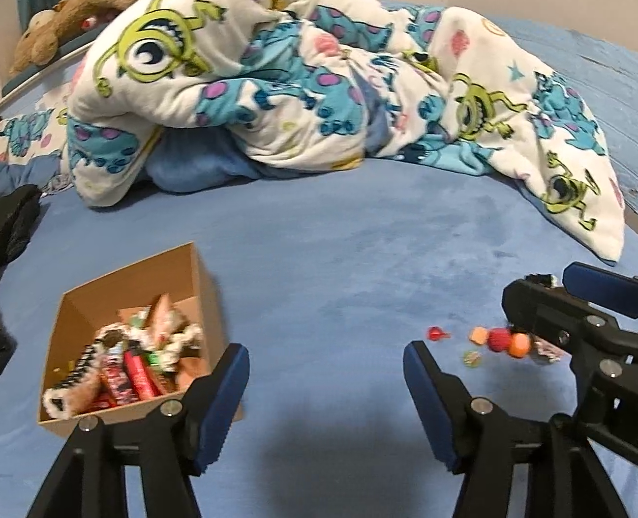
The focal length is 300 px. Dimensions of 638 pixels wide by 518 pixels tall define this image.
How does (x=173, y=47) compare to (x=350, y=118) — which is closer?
(x=173, y=47)

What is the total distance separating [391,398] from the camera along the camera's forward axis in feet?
0.80

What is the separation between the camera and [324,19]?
1.775ft

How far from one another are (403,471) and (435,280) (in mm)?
220

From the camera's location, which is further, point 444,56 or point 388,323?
point 444,56

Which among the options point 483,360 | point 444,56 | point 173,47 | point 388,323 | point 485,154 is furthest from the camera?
point 444,56

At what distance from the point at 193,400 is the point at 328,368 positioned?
21.0 centimetres

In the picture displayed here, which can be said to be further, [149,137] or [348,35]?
[348,35]

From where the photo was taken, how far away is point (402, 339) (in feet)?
0.95

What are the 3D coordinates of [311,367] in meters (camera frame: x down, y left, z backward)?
(0.104, 0.007, -0.277)

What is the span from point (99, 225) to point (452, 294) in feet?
2.23

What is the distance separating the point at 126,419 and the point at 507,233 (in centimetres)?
51.2

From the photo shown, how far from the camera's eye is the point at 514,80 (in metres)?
0.48

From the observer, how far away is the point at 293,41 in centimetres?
47.7

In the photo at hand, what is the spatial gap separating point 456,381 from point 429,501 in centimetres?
17.7

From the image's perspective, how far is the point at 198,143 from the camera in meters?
0.51

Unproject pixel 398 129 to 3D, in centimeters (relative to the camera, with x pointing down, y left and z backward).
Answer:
(-26.4, -15.9, -55.7)

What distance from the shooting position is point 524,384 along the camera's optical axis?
22.8 cm

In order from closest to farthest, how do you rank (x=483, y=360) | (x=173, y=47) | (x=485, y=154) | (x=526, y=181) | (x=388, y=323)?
(x=483, y=360)
(x=388, y=323)
(x=173, y=47)
(x=526, y=181)
(x=485, y=154)

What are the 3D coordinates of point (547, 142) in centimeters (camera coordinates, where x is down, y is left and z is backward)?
(-22.3, -42.4, -41.5)

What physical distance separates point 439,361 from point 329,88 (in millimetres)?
479

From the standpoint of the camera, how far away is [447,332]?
287 millimetres

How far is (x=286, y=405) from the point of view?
250 millimetres
